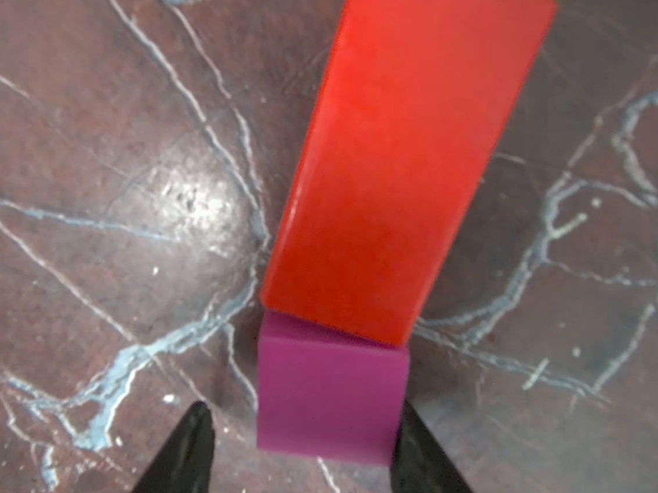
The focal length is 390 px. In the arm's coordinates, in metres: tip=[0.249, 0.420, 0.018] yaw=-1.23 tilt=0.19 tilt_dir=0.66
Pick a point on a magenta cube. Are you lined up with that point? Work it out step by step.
Magenta cube: at (331, 376)
Going straight down, the gripper lands at: (300, 420)
Gap right in the image: about 0.006 m
Gap up in the image: about 0.022 m
Image right, in the arm's axes = (cos(yaw), sin(yaw)) = (cos(-1.23), sin(-1.23)) = (0.334, -0.942)
Image up, in the arm's axes = (-sin(yaw), cos(yaw)) = (0.942, 0.334)
Move = gap right * image right + gap up * image up = 0.006 * (0.334, -0.942) + 0.022 * (0.942, 0.334) = (0.023, 0.002) m
New position = tip + move = (0.249, 0.420) + (0.023, 0.002) = (0.272, 0.422) m
Length of the move = sqrt(0.023^2 + 0.002^2) = 0.023 m
Lined up (within 0.02 m)? 0.023 >= 0.02, so no
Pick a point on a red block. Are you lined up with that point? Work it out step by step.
Red block: at (440, 33)
Going straight down, the gripper lands at: (300, 420)
Gap right in the image: about 0.020 m
Gap up in the image: about 0.081 m
Image right, in the arm's axes = (cos(yaw), sin(yaw)) = (cos(-1.23), sin(-1.23)) = (0.334, -0.942)
Image up, in the arm's axes = (-sin(yaw), cos(yaw)) = (0.942, 0.334)
Move = gap right * image right + gap up * image up = 0.020 * (0.334, -0.942) + 0.081 * (0.942, 0.334) = (0.083, 0.008) m
New position = tip + move = (0.249, 0.420) + (0.083, 0.008) = (0.332, 0.428) m
Length of the move = sqrt(0.083^2 + 0.008^2) = 0.083 m
Lined up (within 0.02 m)? 0.083 >= 0.02, so no
